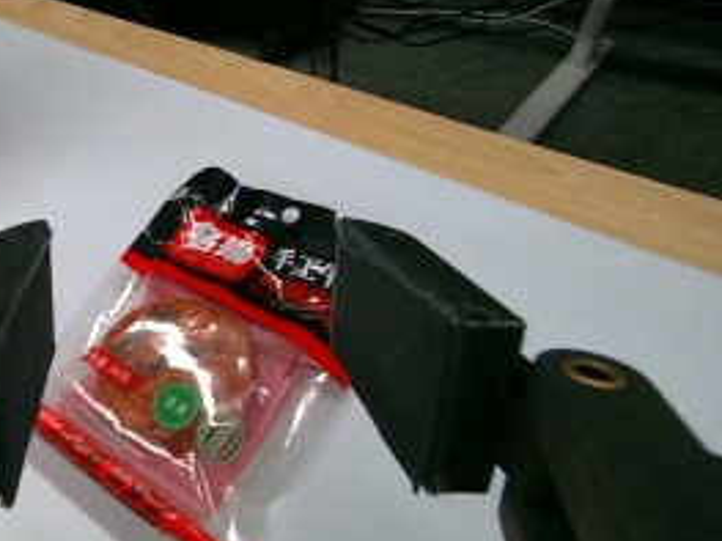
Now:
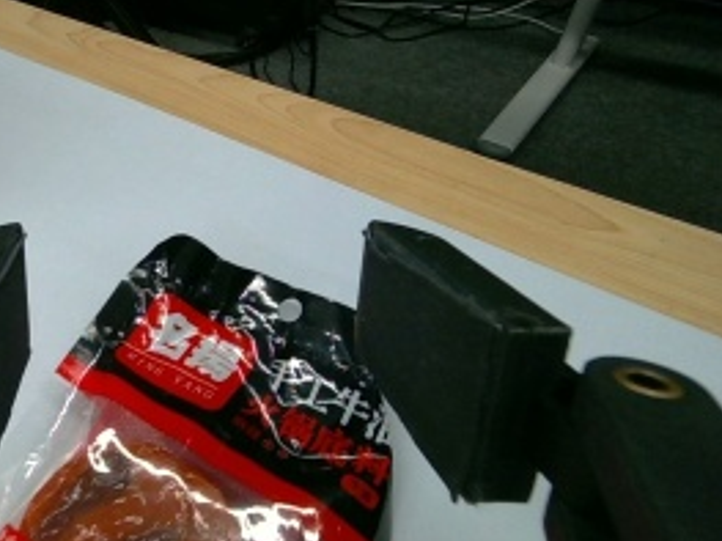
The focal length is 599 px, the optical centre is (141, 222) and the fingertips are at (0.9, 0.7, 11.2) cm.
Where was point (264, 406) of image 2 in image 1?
[272, 277]
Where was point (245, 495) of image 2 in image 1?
[257, 329]
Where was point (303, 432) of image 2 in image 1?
[298, 293]
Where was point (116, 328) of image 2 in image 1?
[163, 232]
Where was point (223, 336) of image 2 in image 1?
[242, 236]
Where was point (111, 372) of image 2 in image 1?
[160, 259]
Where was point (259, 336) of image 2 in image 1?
[267, 234]
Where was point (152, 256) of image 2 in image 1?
[189, 184]
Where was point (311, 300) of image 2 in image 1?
[308, 208]
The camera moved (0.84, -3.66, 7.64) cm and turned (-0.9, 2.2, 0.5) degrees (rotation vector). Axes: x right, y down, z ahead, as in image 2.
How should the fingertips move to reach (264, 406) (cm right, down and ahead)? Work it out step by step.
Match in image 1: (272, 277)
Lens distortion: small
With the camera's turn undone = (272, 277) rotated by (0.9, -2.2, -0.5) degrees = (248, 266)
Disparity in y = 266 - 406 = -140 px
Pixels from centre = 266 - 222 = 44 px
Depth = (focal length · move down - pixels from centre · move ahead) / disparity = (599 · (-3.66) - 44 · 7.64) / (-140) = (-2192.34 - 336.16) / (-140) = -2528.5 / (-140) = 18.1 cm
Right of the camera = (x - centre x) · depth / focal length = (264 - 141) · 18.1 / 599 = 3.7 cm
Down from the camera = (y - centre y) · depth / focal length = (406 - 222) · 18.1 / 599 = 5.6 cm
Offset = (right, down, depth) - fingertips = (3.7, 5.6, 18.1) - (0.9, 0.7, 11.2) = (2.8, 4.9, 6.9) cm
Would the fingertips close on that exact spot? no
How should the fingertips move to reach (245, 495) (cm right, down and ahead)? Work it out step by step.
Match in image 1: (257, 329)
Lens distortion: small
With the camera's turn undone = (257, 329) rotated by (0.9, -2.2, -0.5) degrees = (234, 318)
Disparity in y = 318 - 495 = -177 px
Pixels from centre = 318 - 222 = 96 px
Depth = (focal length · move down - pixels from centre · move ahead) / disparity = (599 · (-3.66) - 96 · 7.64) / (-177) = (-2192.34 - 733.44) / (-177) = -2925.78 / (-177) = 16.5 cm
Right of the camera = (x - centre x) · depth / focal length = (245 - 141) · 16.5 / 599 = 2.9 cm
Down from the camera = (y - centre y) · depth / focal length = (495 - 222) · 16.5 / 599 = 7.5 cm
Offset = (right, down, depth) - fingertips = (2.9, 7.5, 16.5) - (0.9, 0.7, 11.2) = (2.0, 6.8, 5.3) cm
Would the fingertips close on that exact spot? no
